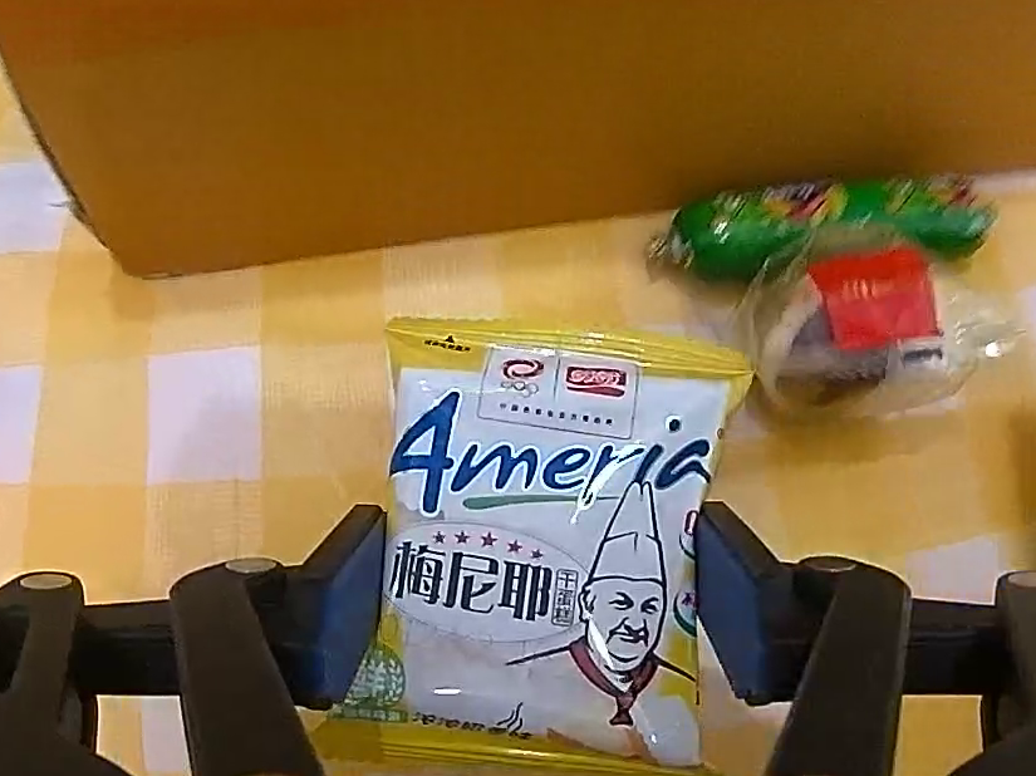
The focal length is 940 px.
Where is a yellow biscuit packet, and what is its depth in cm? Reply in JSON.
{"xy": [554, 468], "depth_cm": 14.5}
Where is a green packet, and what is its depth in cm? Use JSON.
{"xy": [833, 216], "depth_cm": 21.5}
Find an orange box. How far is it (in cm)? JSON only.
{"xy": [544, 67], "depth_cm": 17.8}
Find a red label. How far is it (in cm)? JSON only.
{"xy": [859, 334], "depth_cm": 17.5}
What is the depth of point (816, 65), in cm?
19.3
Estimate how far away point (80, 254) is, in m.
0.217
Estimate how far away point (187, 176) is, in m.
0.184
